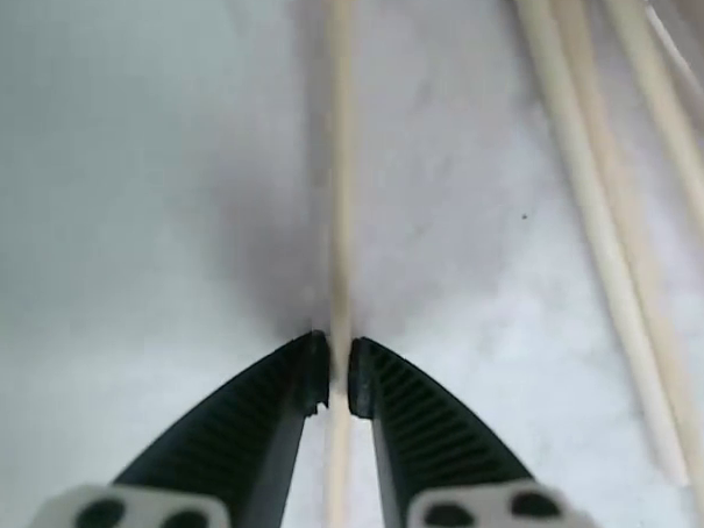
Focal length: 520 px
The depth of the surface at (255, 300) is 15.1 cm.
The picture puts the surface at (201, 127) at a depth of 13.5 cm.
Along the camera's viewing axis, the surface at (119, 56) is 12.8 cm out.
